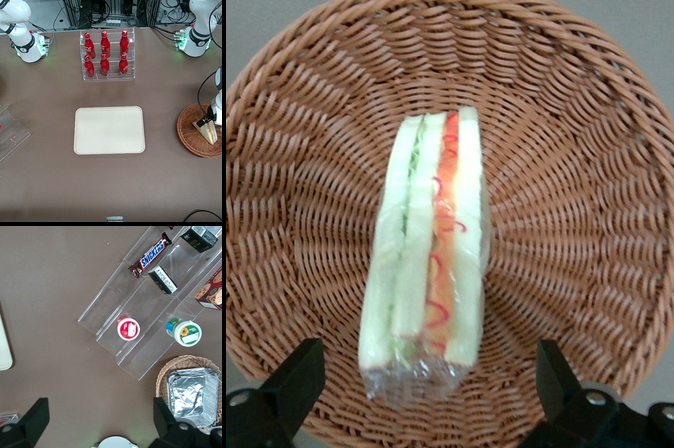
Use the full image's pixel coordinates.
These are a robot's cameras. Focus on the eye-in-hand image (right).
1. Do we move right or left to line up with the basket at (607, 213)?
right
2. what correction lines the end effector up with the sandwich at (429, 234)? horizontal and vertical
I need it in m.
left 0.002m, up 0.050m
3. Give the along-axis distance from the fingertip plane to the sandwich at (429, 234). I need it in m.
0.008m
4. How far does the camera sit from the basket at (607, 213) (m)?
0.242m
